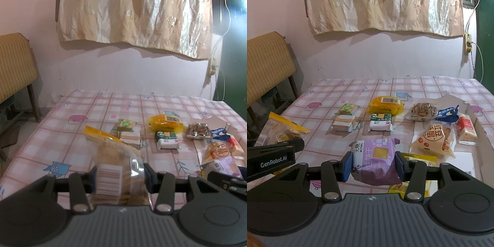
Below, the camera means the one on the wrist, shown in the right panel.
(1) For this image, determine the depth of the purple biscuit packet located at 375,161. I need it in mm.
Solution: I'd estimate 118 mm.
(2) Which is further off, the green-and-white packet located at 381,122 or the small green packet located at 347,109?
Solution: The small green packet, by depth.
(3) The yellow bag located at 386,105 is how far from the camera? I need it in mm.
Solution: The camera is 357 mm from the yellow bag located at 386,105.
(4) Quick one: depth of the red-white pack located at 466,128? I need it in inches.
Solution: Estimated at 10.2 in.
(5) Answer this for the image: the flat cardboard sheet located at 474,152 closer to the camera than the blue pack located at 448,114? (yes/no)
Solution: Yes.
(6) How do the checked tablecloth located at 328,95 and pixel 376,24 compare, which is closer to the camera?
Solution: The checked tablecloth located at 328,95, it seems.
